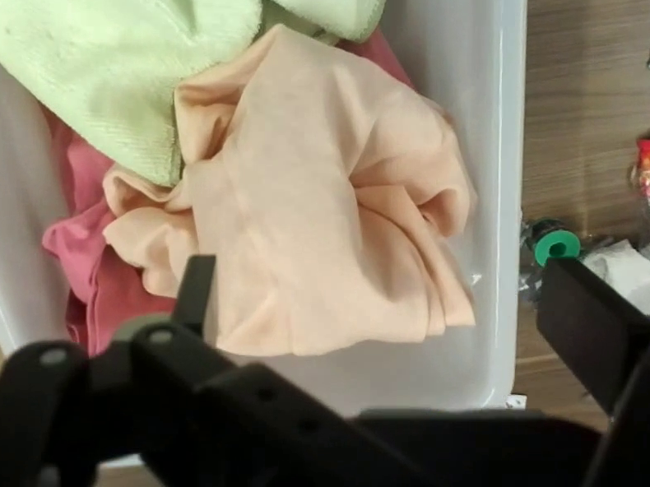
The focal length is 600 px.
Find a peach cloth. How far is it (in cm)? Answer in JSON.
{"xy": [321, 196], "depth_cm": 25.2}
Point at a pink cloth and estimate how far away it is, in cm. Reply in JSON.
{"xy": [109, 300], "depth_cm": 34.3}
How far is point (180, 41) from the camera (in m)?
0.273
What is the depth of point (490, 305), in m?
0.305
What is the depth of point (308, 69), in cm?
25.8
